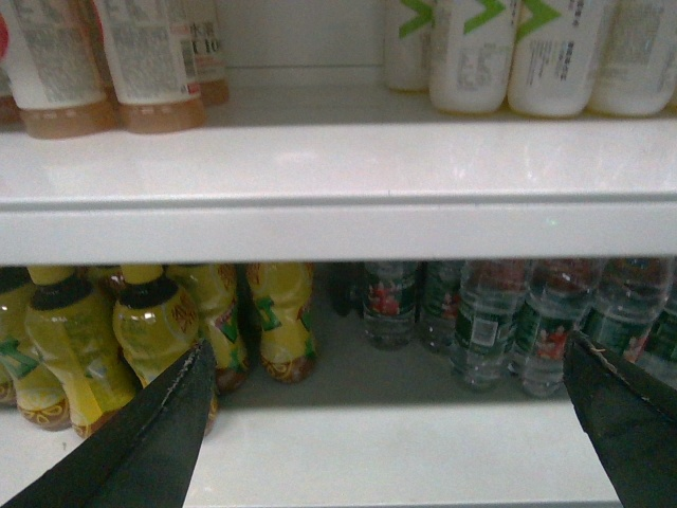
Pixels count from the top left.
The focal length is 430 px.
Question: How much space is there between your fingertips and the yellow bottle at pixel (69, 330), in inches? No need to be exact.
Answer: Looks like 13 in.

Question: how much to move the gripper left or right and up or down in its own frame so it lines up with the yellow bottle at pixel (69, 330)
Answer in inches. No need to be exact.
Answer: Move the gripper 9 in to the left and 6 in down.

